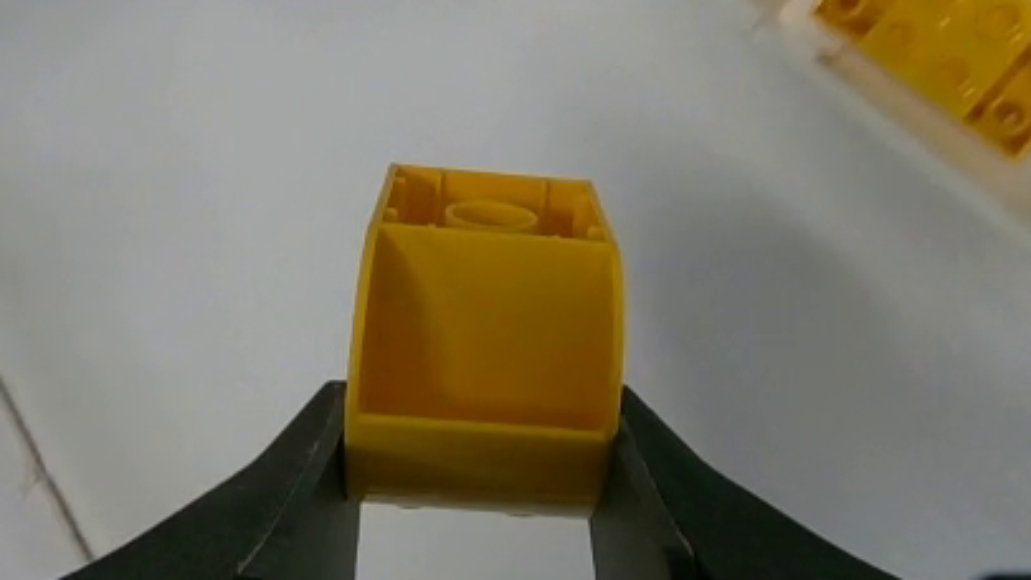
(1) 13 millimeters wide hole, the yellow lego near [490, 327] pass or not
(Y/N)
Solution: N
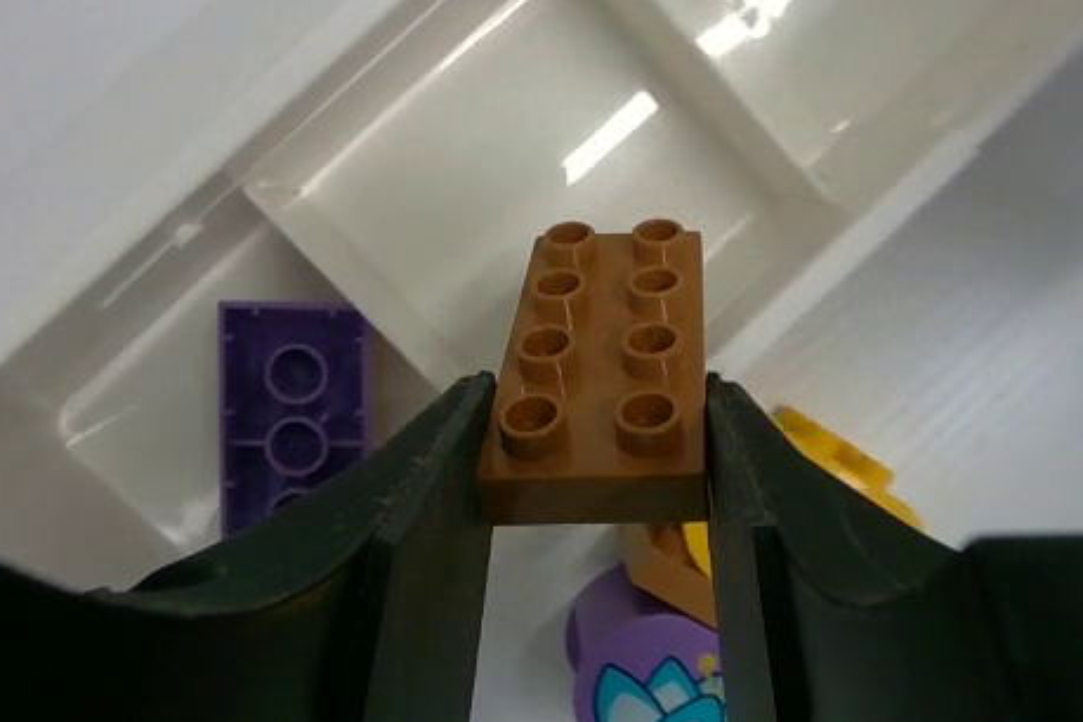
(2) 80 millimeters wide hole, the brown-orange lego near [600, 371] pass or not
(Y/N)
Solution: Y
